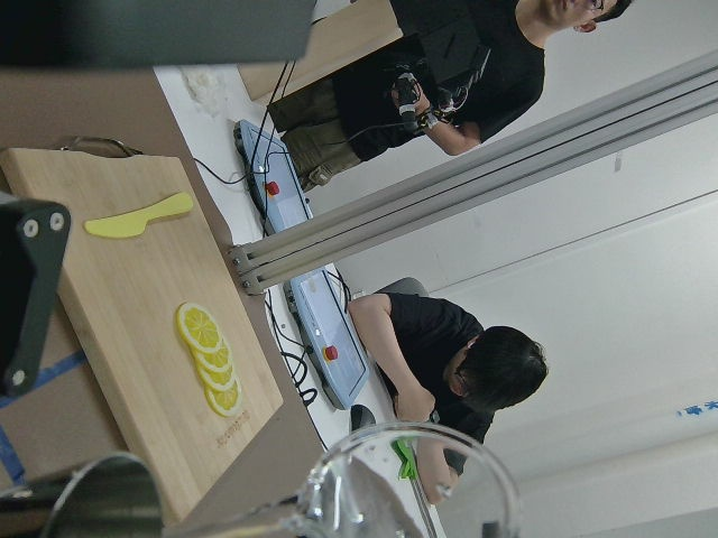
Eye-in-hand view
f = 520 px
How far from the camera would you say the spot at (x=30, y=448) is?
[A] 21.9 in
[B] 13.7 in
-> [B]
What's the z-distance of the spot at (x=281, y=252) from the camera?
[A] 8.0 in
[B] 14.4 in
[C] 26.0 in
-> [C]
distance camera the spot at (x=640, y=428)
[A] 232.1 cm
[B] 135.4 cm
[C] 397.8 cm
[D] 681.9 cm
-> [A]
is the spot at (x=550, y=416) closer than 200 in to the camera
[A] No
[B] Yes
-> [B]
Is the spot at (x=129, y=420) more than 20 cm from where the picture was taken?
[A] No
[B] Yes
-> [B]
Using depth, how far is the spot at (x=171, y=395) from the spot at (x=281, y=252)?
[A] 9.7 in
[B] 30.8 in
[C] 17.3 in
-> [A]
